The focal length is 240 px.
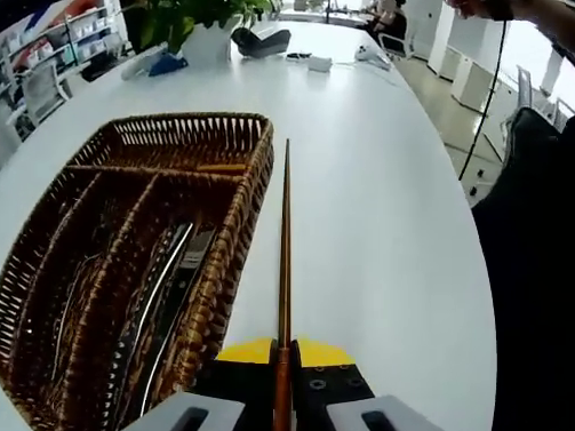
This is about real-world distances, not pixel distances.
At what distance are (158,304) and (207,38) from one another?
625 mm

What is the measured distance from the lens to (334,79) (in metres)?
0.457

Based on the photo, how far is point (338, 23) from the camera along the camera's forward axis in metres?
2.130

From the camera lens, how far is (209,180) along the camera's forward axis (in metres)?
0.180

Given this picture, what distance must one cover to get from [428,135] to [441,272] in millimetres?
252

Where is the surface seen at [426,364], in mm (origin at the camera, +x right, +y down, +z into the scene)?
(108, 114, 137)

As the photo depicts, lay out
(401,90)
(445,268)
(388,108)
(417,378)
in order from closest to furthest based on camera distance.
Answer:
(417,378)
(445,268)
(388,108)
(401,90)

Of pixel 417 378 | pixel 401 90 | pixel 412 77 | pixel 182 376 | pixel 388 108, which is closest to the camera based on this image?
pixel 182 376

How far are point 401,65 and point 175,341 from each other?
4.403 metres

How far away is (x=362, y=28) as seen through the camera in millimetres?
2123

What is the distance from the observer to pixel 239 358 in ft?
0.271

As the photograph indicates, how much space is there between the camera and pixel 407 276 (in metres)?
0.185

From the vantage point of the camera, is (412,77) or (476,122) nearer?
(476,122)

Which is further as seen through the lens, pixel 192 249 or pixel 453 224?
pixel 453 224

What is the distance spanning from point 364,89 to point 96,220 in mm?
502

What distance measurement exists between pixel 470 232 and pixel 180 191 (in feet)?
0.991

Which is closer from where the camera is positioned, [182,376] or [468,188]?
[182,376]

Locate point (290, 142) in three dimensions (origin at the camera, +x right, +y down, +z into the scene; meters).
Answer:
(0.004, -0.092, 0.295)

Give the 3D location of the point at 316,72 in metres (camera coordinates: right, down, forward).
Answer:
(0.066, -0.329, 0.484)

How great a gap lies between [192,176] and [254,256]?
8.3cm

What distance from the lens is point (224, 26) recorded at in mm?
460

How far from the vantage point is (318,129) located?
12.47 inches

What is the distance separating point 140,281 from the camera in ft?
0.538
